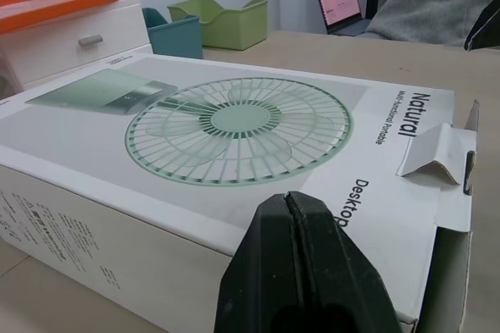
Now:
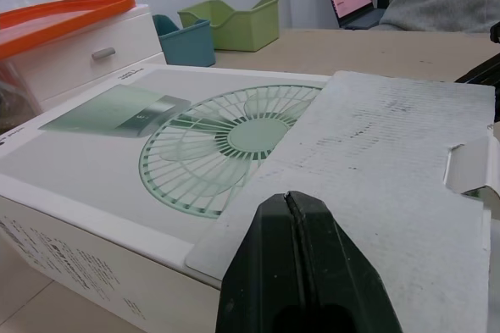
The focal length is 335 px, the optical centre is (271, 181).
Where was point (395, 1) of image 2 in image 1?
[381, 11]
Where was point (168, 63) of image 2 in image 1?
[156, 53]
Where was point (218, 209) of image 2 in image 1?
[199, 177]
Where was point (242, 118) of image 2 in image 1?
[226, 103]
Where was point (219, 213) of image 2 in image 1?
[199, 180]
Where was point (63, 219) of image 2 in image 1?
[50, 182]
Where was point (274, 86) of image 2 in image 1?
[257, 79]
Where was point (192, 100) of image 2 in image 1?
[179, 86]
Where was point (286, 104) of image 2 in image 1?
[268, 94]
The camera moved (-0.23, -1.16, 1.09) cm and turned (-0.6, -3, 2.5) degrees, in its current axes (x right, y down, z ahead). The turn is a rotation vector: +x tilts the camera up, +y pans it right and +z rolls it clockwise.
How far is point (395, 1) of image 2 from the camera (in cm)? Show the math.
Match in image 1: (381, 11)
Lens distortion: small
With the camera's turn undone = (381, 11) rotated by (0.6, 3, -2.5) degrees = (394, -2)
Shift in y = -2 - 1 = -3 px, too small to triangulate
Depth ≈ 70.4 cm
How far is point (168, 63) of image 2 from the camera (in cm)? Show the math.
Match in image 1: (156, 53)
Lens distortion: small
With the camera's turn undone = (156, 53) rotated by (0.6, 3, -2.5) degrees = (169, 56)
Shift in y = 56 - 63 = -7 px, too small to triangulate
Depth ≈ 46.1 cm
